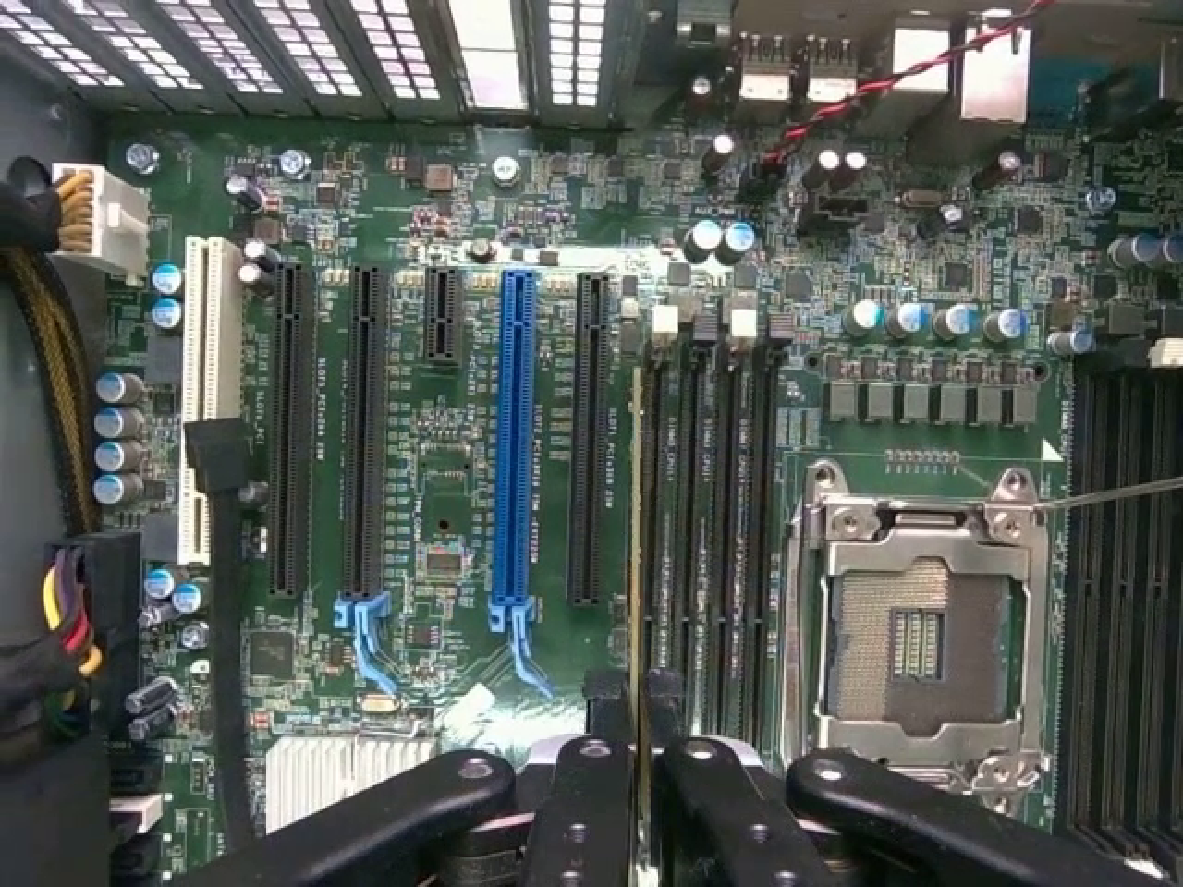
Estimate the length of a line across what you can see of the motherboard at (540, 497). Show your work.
Real size ≈ 25.8 cm
Edge pixels: (111, 493), (1039, 503)
Apparent size = √((1039 - 111)² + (503 - 493)²) = 928 px
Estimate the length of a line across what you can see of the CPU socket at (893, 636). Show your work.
Real size ≈ 7.6 cm
Edge pixels: (785, 634), (1046, 640)
Apparent size = √((1046 - 785)² + (640 - 634)²) = 261 px
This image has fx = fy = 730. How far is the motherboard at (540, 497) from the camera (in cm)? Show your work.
Distance from the camera = focal length × real size / apparent size = 730 × 25.8 / 928 = 20.3 cm
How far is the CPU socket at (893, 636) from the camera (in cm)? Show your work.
Distance from the camera = focal length × real size / apparent size = 730 × 7.6 / 261 = 21.3 cm
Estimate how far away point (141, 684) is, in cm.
20.2
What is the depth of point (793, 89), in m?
0.20
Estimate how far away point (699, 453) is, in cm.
20.4
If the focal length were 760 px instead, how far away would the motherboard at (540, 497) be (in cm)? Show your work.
Distance from the camera = focal length × real size / apparent size = 760 × 25.8 / 928 = 21.1 cm
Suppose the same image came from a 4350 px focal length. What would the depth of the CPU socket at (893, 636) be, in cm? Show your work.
Distance from the camera = focal length × real size / apparent size = 4350 × 7.6 / 261 = 126.7 cm
